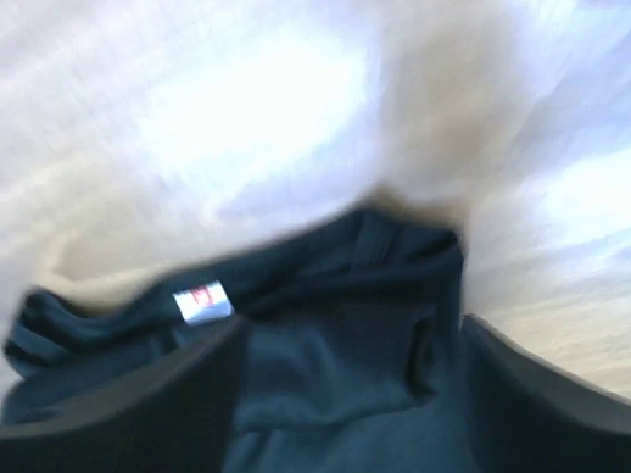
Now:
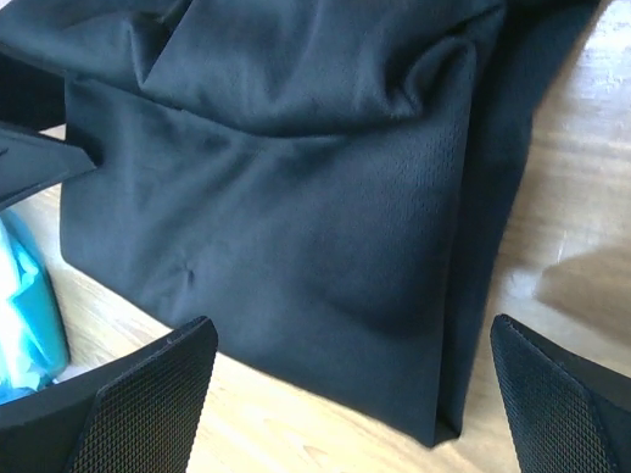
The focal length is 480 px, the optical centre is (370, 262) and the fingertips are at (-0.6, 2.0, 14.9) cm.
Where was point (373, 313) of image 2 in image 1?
out of view
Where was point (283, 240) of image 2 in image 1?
out of view
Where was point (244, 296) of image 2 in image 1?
out of view
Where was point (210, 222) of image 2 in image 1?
out of view
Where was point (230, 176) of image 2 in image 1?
[260, 445]
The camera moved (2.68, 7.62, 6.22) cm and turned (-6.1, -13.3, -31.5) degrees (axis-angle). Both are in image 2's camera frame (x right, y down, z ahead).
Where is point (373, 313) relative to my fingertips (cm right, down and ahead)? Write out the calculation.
Same point in image 1: out of view, so can't triangulate
Estimated depth ≈ 15.4 cm
Right of the camera = (x − centre x) × depth ÷ focal length = (373 − 370) × 15.4 ÷ 480 = 0.1 cm
Down from the camera = (y − centre y) × depth ÷ focal length = (313 − 262) × 15.4 ÷ 480 = 1.6 cm
Offset = (right, down, depth) − fingertips = (0.1, 1.6, 15.4) − (-0.6, 2.0, 14.9) = (0.7, -0.4, 0.5) cm
If I closed now, would that point be between the fingertips? maybe
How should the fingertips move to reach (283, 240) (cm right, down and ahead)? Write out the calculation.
Same point in image 1: out of view, so can't triangulate
Estimated depth ≈ 16.9 cm
Right of the camera = (x − centre x) × depth ÷ focal length = (283 − 370) × 16.9 ÷ 480 = -3.1 cm
Down from the camera = (y − centre y) × depth ÷ focal length = (240 − 262) × 16.9 ÷ 480 = -0.8 cm
Offset = (right, down, depth) − fingertips = (-3.1, -0.8, 16.9) − (-0.6, 2.0, 14.9) = (-2.5, -2.8, 2.0) cm
If I closed now, would that point be between the fingertips? no
